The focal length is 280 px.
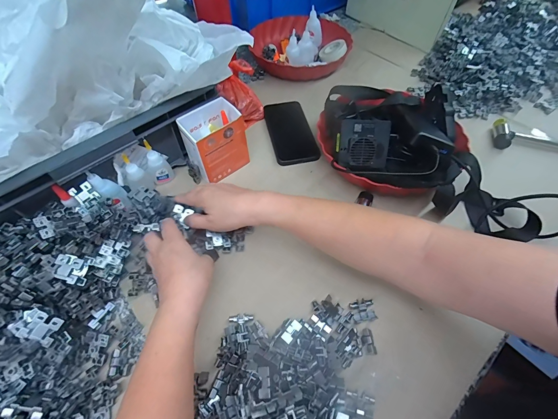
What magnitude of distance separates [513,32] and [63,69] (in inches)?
37.30

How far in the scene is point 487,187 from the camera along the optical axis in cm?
58.6

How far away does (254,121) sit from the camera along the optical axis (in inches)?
21.85

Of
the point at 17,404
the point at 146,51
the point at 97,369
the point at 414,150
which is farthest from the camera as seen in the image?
the point at 414,150

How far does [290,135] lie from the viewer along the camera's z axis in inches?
20.21

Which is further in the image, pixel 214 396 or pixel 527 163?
pixel 527 163

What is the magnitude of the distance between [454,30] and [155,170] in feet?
2.500

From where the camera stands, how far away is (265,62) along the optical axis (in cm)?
60.6

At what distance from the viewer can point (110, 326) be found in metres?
0.341

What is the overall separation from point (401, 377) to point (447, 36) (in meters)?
0.754

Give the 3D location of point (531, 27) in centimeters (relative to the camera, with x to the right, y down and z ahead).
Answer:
(62.0, -44.7, 68.1)

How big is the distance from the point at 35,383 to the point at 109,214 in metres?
0.198

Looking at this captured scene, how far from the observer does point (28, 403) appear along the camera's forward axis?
265mm

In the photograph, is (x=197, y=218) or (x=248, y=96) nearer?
(x=197, y=218)

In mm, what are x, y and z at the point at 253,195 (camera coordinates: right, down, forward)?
(-32, -17, 347)

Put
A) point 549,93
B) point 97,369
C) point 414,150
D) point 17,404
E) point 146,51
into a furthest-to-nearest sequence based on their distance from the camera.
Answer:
point 549,93, point 414,150, point 146,51, point 97,369, point 17,404

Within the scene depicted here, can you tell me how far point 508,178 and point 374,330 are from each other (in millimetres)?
466

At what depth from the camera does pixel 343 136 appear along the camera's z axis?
16.80 inches

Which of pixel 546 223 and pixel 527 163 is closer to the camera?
pixel 546 223

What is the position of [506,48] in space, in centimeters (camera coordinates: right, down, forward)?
(52.0, -36.9, 63.5)

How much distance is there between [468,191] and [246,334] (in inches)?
15.41

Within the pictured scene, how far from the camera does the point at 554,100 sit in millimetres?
595

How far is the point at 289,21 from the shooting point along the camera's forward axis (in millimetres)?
742
